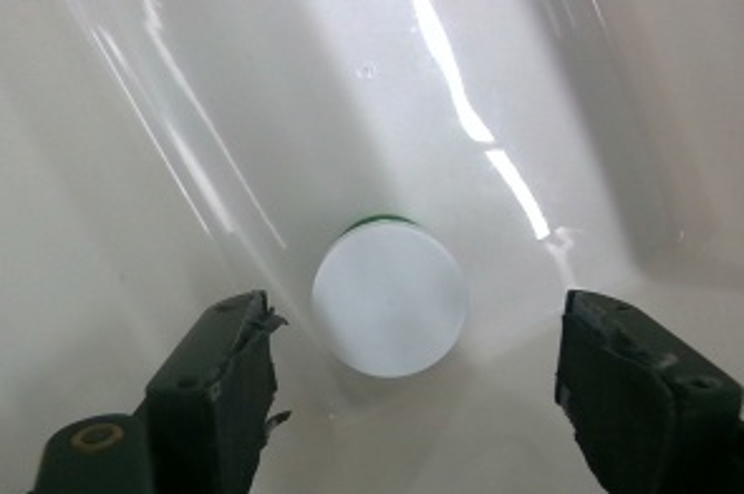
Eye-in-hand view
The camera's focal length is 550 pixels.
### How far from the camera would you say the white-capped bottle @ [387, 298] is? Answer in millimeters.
137

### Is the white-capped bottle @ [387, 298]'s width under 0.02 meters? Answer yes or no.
no

